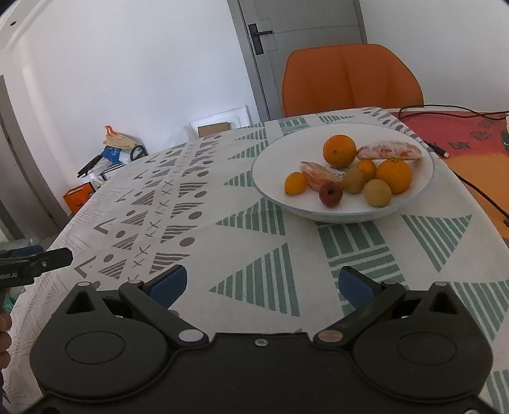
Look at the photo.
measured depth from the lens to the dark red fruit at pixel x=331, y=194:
22.2 cm.
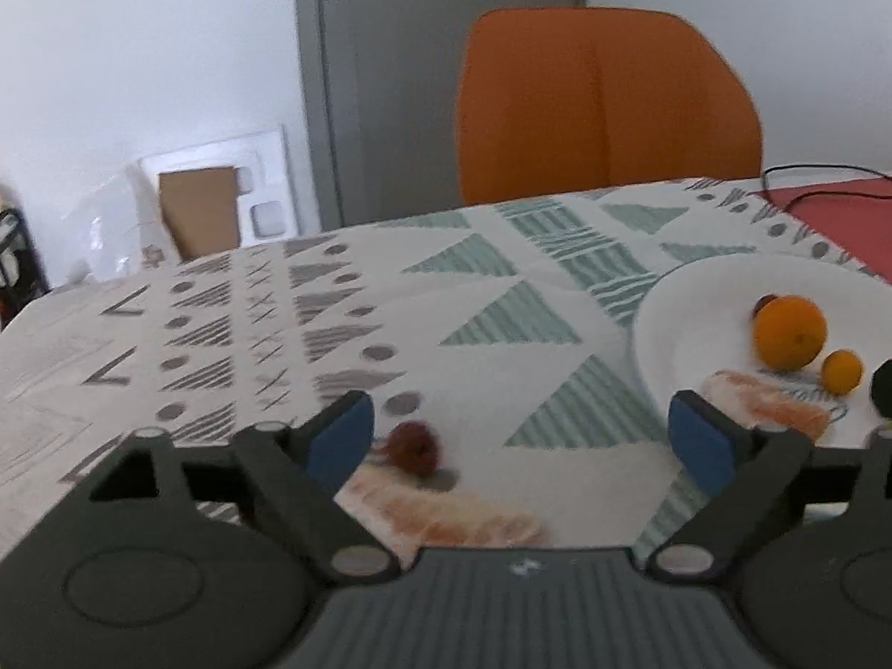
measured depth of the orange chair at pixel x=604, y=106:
76.3 cm.
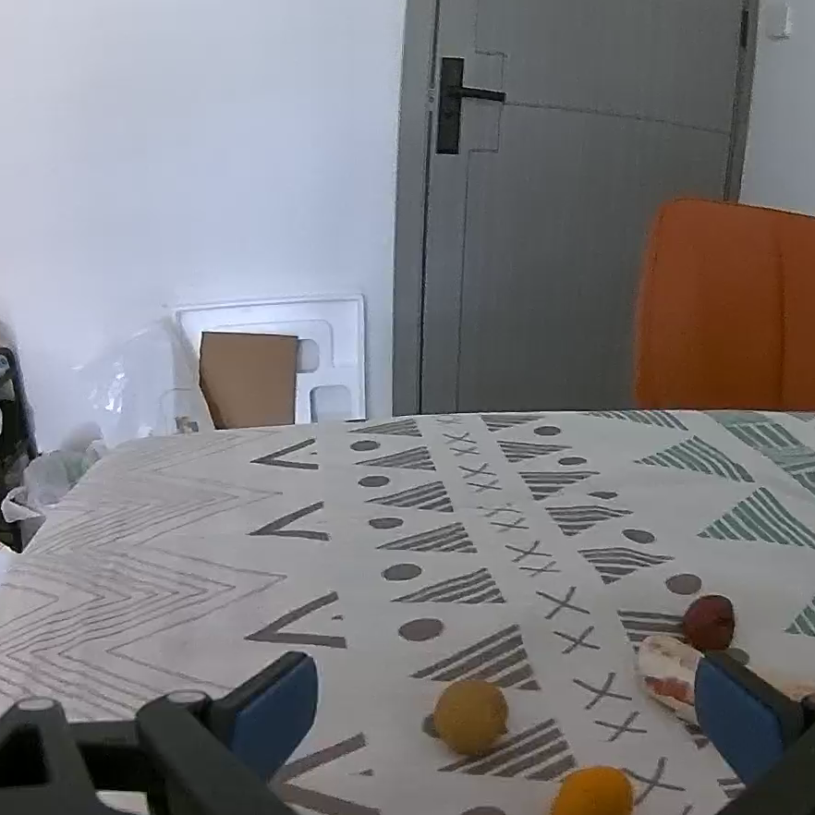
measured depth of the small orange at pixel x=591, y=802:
19.9 cm.
